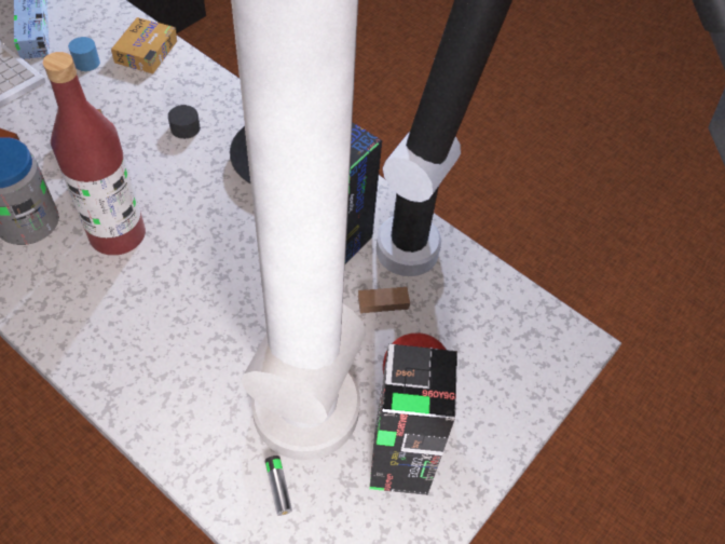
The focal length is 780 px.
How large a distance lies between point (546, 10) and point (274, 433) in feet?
7.558

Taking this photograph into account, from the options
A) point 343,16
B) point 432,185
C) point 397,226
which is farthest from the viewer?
point 397,226

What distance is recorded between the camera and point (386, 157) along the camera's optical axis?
2.321m

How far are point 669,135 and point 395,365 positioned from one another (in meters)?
2.004

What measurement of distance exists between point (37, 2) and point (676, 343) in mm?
1649

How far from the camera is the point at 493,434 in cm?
94.6

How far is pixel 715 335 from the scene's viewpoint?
6.639ft

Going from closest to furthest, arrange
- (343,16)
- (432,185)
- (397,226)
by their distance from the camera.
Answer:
1. (343,16)
2. (432,185)
3. (397,226)

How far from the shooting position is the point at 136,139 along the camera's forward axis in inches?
46.76

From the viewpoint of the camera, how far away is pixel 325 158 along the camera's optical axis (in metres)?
0.536

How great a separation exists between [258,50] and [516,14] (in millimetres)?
2483

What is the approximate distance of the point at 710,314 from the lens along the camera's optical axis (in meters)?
2.060

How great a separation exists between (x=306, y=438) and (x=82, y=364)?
30.1 centimetres

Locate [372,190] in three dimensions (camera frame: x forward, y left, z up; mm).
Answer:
(1008, -13, 105)

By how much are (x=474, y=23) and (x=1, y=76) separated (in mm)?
835

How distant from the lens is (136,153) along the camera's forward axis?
1172 mm

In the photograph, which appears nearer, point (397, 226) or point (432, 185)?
point (432, 185)

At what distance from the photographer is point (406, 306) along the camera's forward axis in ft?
3.389

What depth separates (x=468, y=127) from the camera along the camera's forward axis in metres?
2.408

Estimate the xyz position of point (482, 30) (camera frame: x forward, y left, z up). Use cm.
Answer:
(73.0, -11.3, 22.7)

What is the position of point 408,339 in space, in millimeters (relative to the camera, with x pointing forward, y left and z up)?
(932, -55, -81)

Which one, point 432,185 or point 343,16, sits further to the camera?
point 432,185
